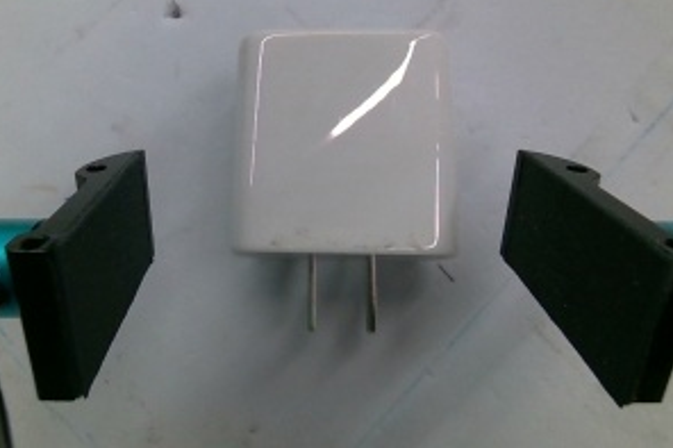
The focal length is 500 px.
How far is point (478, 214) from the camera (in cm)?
12.4
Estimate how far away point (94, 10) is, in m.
0.14
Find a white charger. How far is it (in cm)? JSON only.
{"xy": [344, 146], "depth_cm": 10.3}
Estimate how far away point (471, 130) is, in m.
0.13
